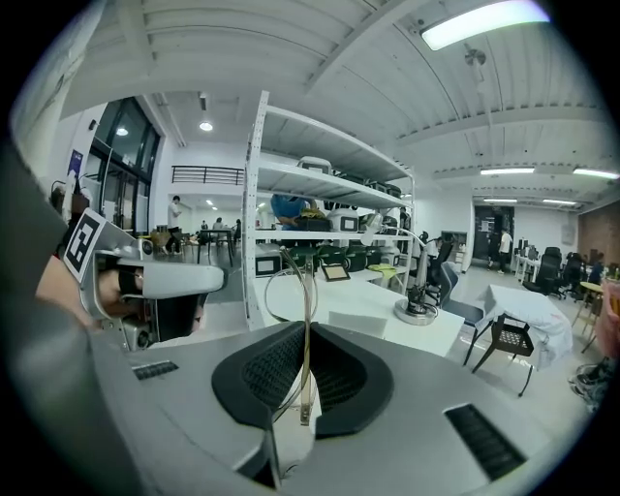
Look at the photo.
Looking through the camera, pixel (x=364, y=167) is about 1.57 meters away.
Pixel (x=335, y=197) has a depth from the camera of 1.59 meters.
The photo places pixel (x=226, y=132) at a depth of 4.15 meters.
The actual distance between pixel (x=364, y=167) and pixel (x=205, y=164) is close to 6.37 meters.
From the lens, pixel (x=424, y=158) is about 2.54 meters away.
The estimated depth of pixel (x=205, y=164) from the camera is 4.76 meters.
